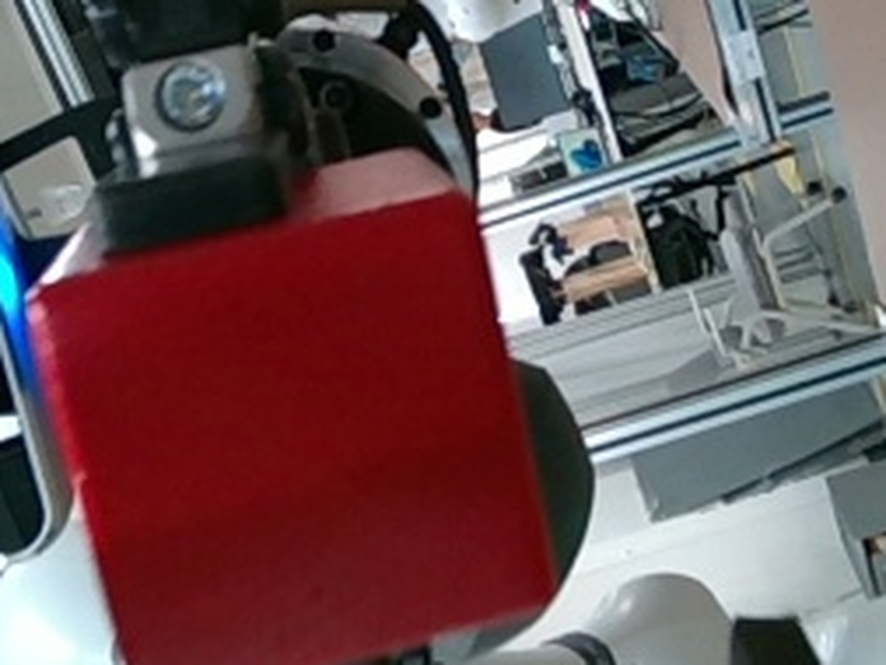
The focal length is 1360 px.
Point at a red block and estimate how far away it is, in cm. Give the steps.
Position in the image: (292, 425)
Opposite edges: (79, 487), (508, 370)
Apparent size = sqrt((508 - 79)**2 + (487 - 370)**2) = 445 px
True size ~ 4.9 cm
Depth = focal length * true size / apparent size = 1360 * 4.9 / 445 = 15.0 cm
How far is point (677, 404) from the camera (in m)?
1.550
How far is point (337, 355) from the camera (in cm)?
15.0
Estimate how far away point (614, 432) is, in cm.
155.8
